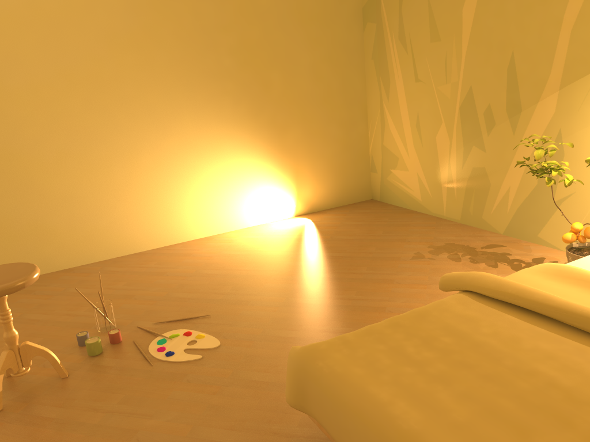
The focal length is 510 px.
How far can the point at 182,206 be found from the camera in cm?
425

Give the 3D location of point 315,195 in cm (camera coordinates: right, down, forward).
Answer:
(19, -24, 484)

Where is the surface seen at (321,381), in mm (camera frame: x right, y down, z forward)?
(78, 468, 1485)

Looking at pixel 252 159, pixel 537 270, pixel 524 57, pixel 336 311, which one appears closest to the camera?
pixel 537 270

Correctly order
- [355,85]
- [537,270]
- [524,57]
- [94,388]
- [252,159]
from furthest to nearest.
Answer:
[355,85] > [252,159] > [524,57] > [94,388] > [537,270]

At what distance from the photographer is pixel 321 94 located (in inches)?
183

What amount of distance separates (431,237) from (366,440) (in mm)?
2751

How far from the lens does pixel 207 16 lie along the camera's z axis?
159 inches

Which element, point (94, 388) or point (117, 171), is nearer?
point (94, 388)

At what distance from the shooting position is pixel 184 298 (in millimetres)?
3161

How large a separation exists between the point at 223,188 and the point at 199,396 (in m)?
2.46

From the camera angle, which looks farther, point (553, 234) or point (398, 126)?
point (398, 126)

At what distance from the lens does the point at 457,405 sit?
4.24 ft

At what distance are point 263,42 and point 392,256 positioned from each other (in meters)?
2.12

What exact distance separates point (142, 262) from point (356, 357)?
2.71 metres

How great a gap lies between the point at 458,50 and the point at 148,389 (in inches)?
123

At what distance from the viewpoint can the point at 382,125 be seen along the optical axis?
4.76m

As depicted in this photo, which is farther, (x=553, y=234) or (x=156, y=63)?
(x=156, y=63)

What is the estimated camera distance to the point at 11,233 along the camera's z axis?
369 centimetres

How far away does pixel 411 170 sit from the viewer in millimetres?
4526

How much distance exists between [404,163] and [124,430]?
3.36 metres

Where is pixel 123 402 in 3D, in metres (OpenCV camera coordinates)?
(-0.73, 0.77, 2.17)

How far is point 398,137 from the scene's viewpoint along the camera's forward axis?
180 inches
